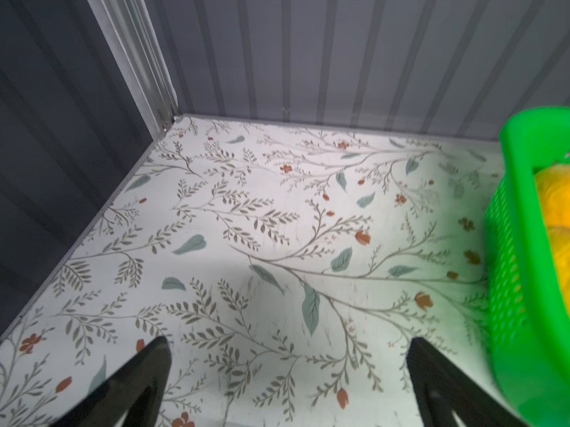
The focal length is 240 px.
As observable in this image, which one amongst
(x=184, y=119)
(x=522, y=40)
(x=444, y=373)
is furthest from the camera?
(x=184, y=119)

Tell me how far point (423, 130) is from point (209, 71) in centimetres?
33.8

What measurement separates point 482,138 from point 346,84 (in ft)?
0.730

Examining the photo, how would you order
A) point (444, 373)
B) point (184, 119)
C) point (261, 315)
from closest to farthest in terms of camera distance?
point (444, 373)
point (261, 315)
point (184, 119)

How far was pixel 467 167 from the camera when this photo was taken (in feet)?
1.013

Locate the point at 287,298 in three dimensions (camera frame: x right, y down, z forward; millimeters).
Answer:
(3, 69, 210)

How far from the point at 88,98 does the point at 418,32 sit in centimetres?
41.3

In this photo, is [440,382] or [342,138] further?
[342,138]

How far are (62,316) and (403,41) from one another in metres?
0.445

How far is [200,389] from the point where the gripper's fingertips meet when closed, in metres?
0.119

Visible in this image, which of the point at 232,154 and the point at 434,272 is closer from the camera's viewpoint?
the point at 434,272

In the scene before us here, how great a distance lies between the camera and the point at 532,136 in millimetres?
208

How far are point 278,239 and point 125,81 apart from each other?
310 millimetres

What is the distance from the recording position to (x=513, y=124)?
0.642 feet

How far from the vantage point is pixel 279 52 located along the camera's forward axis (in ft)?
1.074

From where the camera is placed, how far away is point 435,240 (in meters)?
0.242

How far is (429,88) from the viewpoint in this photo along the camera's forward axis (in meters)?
0.324

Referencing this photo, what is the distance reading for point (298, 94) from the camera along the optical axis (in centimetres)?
36.2

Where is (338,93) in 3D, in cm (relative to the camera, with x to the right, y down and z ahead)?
(8.0, -16.6, 35.1)

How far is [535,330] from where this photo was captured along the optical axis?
0.359 ft

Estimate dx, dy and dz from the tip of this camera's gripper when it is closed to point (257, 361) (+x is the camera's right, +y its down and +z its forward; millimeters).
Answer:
(-23, 54, 86)

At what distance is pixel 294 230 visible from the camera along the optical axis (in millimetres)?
252

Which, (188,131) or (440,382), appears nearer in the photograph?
(440,382)

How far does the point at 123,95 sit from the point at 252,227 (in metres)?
0.271

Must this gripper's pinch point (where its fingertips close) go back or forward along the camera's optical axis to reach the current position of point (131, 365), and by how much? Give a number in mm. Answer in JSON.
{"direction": "back", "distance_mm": 17}

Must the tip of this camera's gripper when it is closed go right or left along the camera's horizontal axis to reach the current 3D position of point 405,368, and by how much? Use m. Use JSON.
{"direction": "right", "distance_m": 0.087}

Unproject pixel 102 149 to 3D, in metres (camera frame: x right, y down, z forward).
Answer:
(-0.243, -0.080, 0.326)
